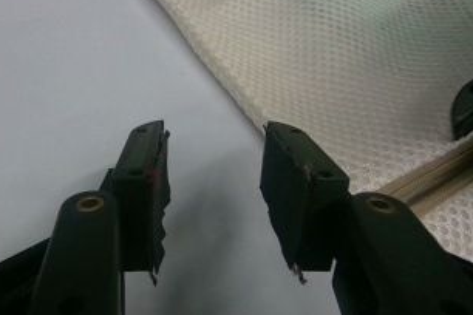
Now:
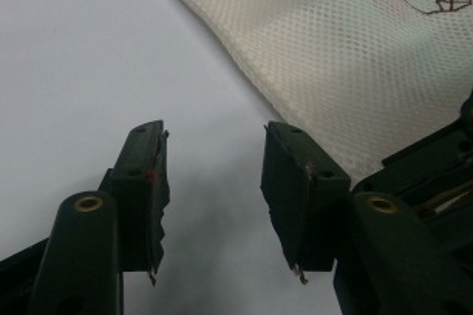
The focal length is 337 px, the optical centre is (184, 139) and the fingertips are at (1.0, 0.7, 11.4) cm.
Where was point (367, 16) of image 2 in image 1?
out of view
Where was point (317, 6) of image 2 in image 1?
out of view
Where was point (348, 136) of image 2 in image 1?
[311, 121]
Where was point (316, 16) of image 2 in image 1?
out of view
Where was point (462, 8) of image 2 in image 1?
out of view
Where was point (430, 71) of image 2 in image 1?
[401, 43]
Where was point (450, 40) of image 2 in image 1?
[424, 7]
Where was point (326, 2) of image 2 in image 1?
out of view
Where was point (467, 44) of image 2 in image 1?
[443, 9]
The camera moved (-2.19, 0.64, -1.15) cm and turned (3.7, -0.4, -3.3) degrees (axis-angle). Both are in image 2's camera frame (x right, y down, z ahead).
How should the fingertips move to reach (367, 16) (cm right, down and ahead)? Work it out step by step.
In image 1: out of view, so can't triangulate
Estimated depth ~ 20.6 cm
Right of the camera = (x - centre x) * depth / focal length = (367 - 184) * 20.6 / 337 = 11.2 cm
Down from the camera = (y - centre y) * depth / focal length = (16 - 139) * 20.6 / 337 = -7.5 cm
Offset = (right, down, depth) - fingertips = (11.2, -7.5, 20.6) - (1.0, 0.7, 11.4) = (10.2, -8.2, 9.2) cm
Is that point where the fingertips would close? no
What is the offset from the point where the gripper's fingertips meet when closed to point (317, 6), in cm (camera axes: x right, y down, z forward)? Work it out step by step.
In image 1: out of view, so can't triangulate
Estimated depth ~ 20.8 cm
Right of the camera = (x - centre x) * depth / focal length = (317 - 184) * 20.8 / 337 = 8.2 cm
Down from the camera = (y - centre y) * depth / focal length = (6 - 139) * 20.8 / 337 = -8.2 cm
Offset = (right, down, depth) - fingertips = (8.2, -8.2, 20.8) - (1.0, 0.7, 11.4) = (7.2, -8.9, 9.4) cm
Is that point where the fingertips would close? no
